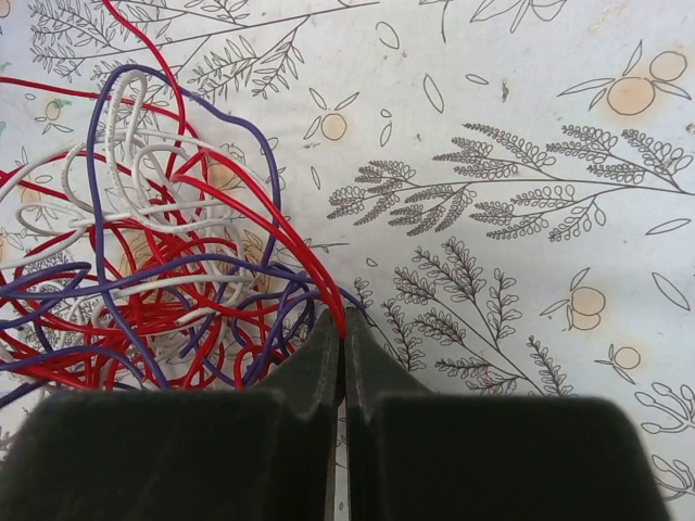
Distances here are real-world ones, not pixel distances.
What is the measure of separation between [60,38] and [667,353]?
254 mm

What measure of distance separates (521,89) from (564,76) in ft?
0.039

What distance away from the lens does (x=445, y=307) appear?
142 millimetres

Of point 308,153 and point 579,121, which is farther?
point 308,153

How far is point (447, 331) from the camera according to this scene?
143mm

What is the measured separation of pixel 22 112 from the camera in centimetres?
19.1

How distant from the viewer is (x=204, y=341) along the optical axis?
171 mm

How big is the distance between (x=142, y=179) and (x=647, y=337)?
0.593 feet

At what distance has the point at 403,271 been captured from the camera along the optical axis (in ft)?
0.477

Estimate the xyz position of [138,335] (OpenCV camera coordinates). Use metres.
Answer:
(-0.076, 0.026, 0.154)

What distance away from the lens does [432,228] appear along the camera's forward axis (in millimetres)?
141

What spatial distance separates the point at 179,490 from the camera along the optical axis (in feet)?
0.098

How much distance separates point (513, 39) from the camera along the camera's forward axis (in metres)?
0.127

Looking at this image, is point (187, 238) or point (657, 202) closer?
point (657, 202)

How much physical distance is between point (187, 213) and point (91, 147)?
40 millimetres

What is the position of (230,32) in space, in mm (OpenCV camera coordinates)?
(-43, -85, 155)

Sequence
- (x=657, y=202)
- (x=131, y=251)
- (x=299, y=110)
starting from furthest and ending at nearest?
(x=131, y=251) → (x=299, y=110) → (x=657, y=202)
